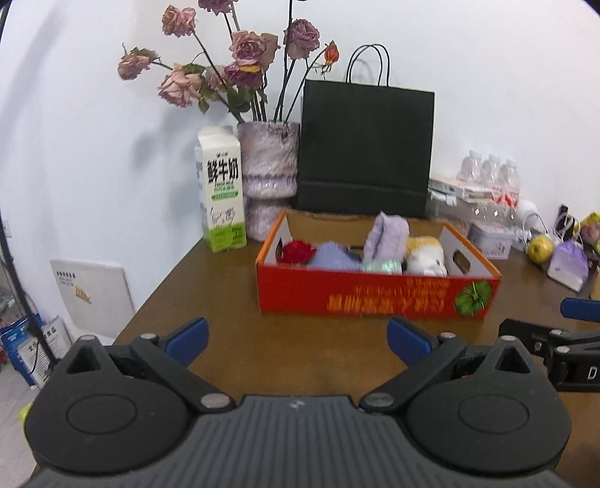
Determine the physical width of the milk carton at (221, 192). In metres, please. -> 0.077 m
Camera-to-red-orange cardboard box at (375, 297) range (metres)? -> 0.329 m
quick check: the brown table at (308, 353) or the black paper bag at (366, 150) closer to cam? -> the brown table
